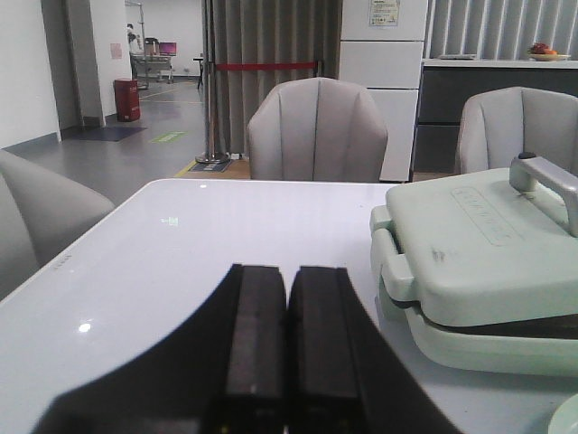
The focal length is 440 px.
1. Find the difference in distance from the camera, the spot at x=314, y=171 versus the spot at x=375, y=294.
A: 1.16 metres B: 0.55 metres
A
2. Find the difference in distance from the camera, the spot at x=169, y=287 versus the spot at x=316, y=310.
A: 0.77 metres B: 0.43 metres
B
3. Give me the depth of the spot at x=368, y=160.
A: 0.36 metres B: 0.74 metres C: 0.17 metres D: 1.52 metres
D
